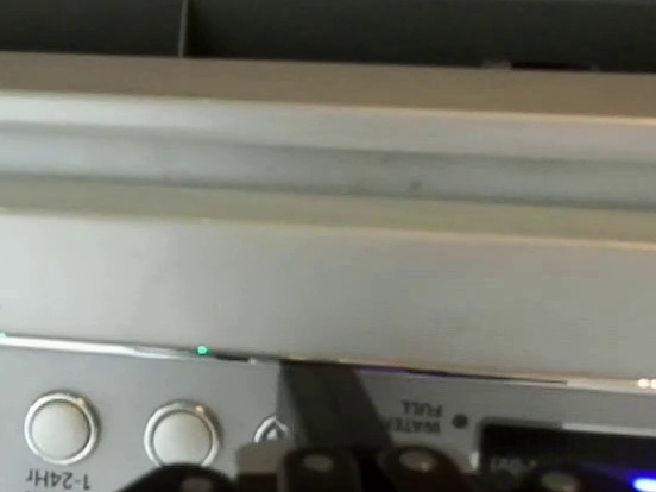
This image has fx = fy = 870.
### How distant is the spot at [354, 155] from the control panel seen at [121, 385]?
0.069m.

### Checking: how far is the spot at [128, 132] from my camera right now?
0.182m.

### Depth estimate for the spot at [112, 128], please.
0.181m.

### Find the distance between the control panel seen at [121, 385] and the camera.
0.175m.

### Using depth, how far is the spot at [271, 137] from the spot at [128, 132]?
0.030m.

